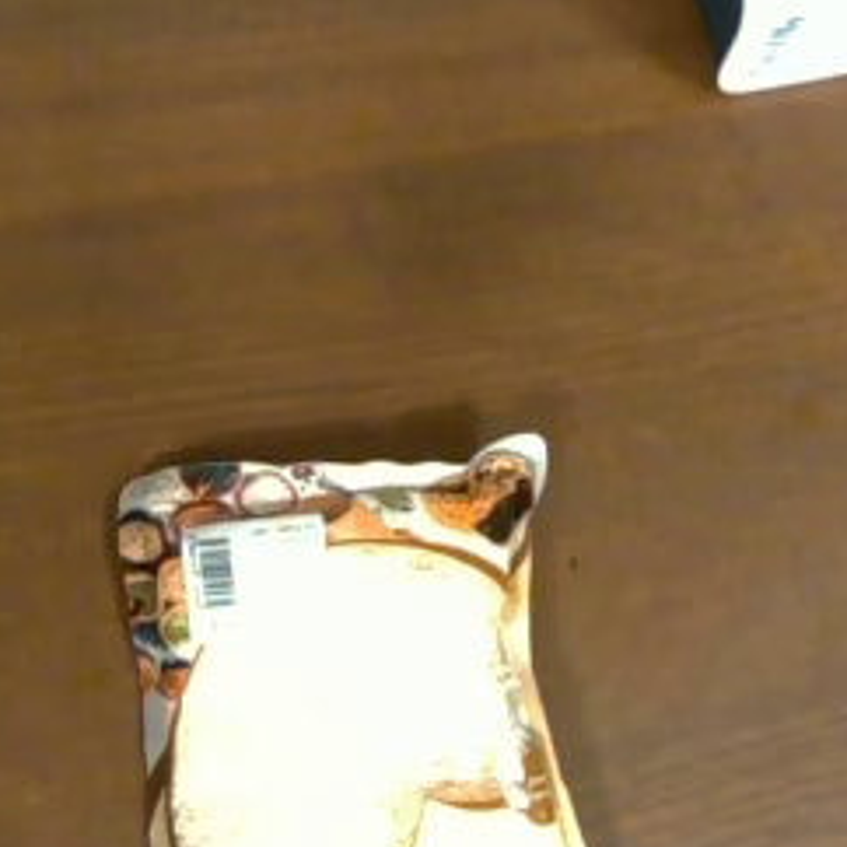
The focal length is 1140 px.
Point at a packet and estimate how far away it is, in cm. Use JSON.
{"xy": [351, 768], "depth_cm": 37.4}
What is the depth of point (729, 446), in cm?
43.5
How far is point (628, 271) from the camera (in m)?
0.452
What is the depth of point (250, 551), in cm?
38.9
